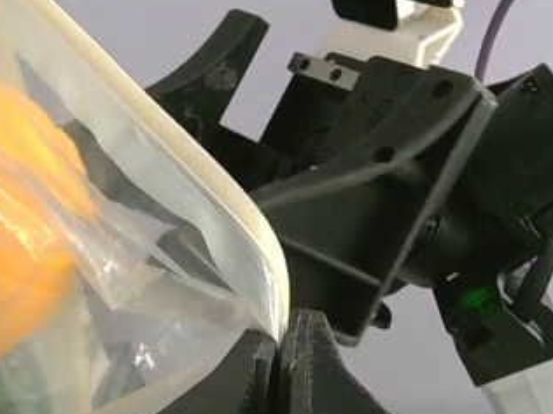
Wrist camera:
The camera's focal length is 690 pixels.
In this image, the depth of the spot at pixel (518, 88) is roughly 0.308 metres.
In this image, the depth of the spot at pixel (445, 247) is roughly 0.329 metres.
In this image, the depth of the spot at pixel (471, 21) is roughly 0.679 metres.
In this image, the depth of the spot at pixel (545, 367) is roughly 0.370 metres.
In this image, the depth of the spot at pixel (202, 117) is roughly 0.299 metres.
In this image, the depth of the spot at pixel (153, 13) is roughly 0.709 metres.
